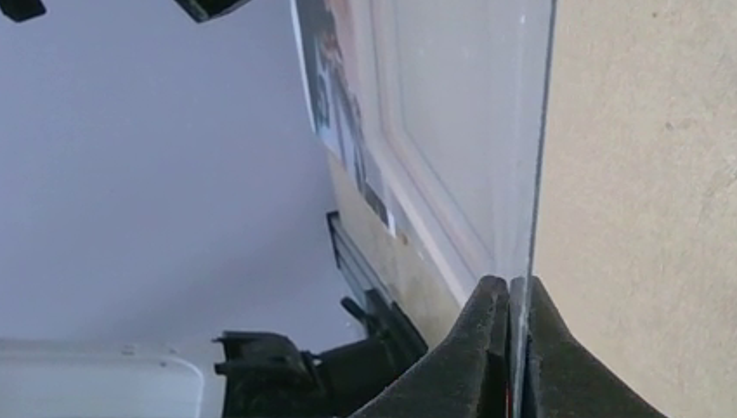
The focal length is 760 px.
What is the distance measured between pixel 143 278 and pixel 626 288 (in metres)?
0.707

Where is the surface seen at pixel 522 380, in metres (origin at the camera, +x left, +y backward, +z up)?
(-0.019, -0.092, -0.021)

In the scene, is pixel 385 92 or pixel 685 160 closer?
pixel 685 160

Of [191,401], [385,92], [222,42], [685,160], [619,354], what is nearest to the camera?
[685,160]

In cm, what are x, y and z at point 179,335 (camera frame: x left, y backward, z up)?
(20.5, -89.5, -14.2)

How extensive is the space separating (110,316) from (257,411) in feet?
1.136

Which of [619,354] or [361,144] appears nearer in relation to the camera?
[619,354]

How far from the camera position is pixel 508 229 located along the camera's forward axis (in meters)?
0.331

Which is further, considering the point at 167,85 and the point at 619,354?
the point at 167,85

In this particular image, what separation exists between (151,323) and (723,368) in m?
0.770

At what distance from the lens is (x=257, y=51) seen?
2.686 feet

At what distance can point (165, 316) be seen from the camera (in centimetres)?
88.6

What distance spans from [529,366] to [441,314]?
1.343ft

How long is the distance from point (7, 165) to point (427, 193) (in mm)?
536

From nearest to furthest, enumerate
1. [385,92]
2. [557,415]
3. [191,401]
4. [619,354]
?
[557,415] → [619,354] → [385,92] → [191,401]

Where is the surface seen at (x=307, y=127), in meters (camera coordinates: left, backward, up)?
(0.062, -0.854, 0.089)

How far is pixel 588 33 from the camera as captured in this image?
22.4 centimetres

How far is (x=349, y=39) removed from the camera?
0.557 metres

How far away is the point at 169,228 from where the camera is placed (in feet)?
2.811

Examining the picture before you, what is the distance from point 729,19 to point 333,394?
19.18 inches

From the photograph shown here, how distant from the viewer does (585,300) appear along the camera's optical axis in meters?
0.272

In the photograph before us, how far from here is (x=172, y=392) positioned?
1.872ft

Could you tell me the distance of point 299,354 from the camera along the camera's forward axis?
61.1cm
